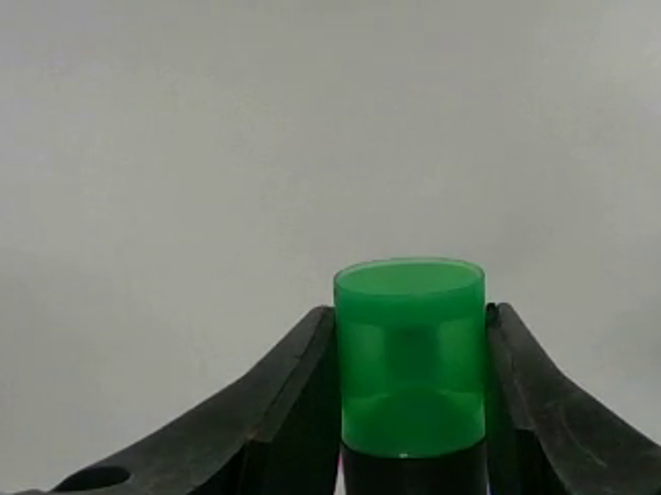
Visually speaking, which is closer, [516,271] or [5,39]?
[516,271]

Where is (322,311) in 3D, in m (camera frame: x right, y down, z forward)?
(-0.001, 0.011, 0.142)

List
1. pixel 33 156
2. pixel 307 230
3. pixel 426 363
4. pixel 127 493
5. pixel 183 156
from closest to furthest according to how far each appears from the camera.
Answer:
pixel 127 493, pixel 426 363, pixel 307 230, pixel 183 156, pixel 33 156

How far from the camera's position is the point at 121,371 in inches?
17.40

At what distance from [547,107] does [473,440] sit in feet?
0.814

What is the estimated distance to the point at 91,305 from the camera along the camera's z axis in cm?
45.2

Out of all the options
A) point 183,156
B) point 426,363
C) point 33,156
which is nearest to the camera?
point 426,363

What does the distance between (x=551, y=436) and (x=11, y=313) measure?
0.437m

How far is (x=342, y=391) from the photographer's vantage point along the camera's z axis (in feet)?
0.437

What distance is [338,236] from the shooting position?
39.4 centimetres

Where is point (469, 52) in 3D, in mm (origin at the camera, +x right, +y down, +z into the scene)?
(65, -91, 370)

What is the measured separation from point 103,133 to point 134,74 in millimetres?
36

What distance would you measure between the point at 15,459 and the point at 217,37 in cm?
25.3

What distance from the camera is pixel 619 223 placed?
0.340 meters

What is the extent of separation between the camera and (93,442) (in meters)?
0.447

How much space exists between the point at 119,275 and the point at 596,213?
0.249 meters

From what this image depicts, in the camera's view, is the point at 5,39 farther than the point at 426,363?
Yes

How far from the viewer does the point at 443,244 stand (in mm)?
372

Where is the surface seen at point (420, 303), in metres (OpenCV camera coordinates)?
(0.015, 0.009, 0.129)

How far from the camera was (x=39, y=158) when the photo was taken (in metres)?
0.470

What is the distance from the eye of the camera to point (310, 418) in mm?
99

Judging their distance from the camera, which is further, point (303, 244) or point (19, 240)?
point (19, 240)

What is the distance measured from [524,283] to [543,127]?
71 millimetres
